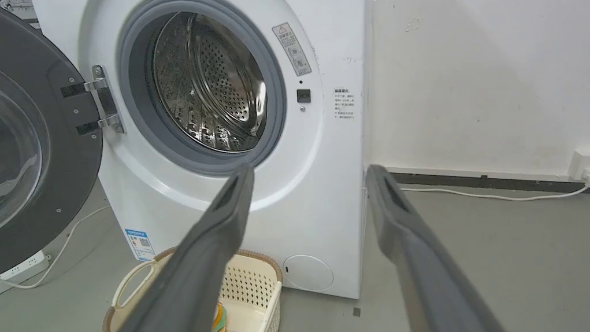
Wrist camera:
real distance the spot at pixel 175,72 to the spot at pixel 185,103: 3.0 in.
farther one between the spot at pixel 370,249 and the spot at pixel 175,72: The spot at pixel 370,249.
measured depth of the spot at pixel 185,103: 27.9 in.
d(the spot at pixel 534,91, the spot at pixel 273,265): 34.9 in.
estimated depth of the spot at pixel 13,276: 31.4 in.
true distance the spot at pixel 370,249 to the spot at pixel 13,276: 40.0 in.
